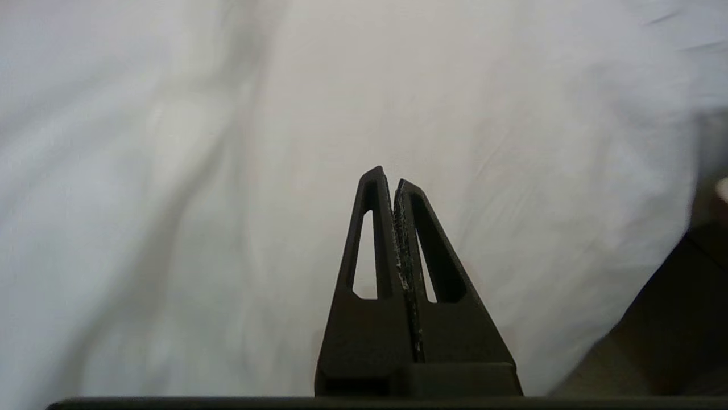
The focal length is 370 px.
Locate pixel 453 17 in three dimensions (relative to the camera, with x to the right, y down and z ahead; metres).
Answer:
(0.056, -0.123, 0.239)

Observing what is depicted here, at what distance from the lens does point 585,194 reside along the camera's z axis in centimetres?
22.0

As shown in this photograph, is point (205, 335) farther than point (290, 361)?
Yes

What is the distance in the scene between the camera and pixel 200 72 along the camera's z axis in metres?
0.28

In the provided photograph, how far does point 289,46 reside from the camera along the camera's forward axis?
0.718 feet

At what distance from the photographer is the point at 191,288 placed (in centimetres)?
22.4

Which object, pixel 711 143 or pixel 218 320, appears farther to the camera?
pixel 711 143

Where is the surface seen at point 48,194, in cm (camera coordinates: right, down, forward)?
(-19.3, -0.7, 22.0)

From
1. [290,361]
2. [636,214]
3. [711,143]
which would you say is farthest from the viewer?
[711,143]

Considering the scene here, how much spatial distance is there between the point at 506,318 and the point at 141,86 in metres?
0.29

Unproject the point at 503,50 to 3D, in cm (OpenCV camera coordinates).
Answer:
(8.6, -9.9, 23.2)

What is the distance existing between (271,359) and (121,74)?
0.25 meters

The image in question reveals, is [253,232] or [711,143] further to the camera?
[711,143]

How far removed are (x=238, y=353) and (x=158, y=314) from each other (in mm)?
54

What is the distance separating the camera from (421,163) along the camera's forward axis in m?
0.20

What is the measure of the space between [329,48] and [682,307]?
0.87 meters

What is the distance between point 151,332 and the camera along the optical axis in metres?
0.22

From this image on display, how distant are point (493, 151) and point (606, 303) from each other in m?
0.13

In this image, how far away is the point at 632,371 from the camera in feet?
2.14

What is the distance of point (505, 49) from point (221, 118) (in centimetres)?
18.9

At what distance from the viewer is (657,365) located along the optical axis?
0.66m

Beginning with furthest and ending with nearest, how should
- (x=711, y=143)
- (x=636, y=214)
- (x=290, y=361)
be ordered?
(x=711, y=143) → (x=636, y=214) → (x=290, y=361)

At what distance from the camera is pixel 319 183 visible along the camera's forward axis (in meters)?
0.20
